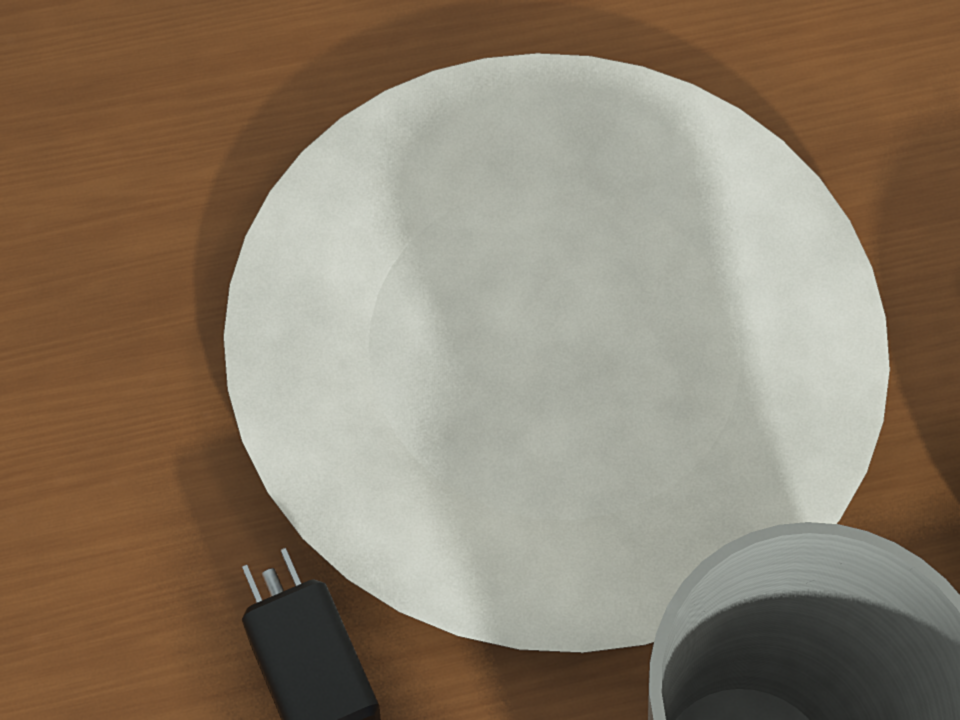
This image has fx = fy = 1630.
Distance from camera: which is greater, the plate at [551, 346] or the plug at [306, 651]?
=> The plate
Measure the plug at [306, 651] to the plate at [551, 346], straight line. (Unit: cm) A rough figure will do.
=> 14 centimeters
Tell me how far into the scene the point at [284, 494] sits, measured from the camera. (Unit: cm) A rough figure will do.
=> 52 centimeters
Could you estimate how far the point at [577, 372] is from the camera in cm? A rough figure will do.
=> 56 centimeters
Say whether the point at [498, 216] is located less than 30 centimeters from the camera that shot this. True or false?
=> False
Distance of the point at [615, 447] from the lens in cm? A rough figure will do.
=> 54 centimeters
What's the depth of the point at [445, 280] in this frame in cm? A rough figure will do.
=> 57 centimeters
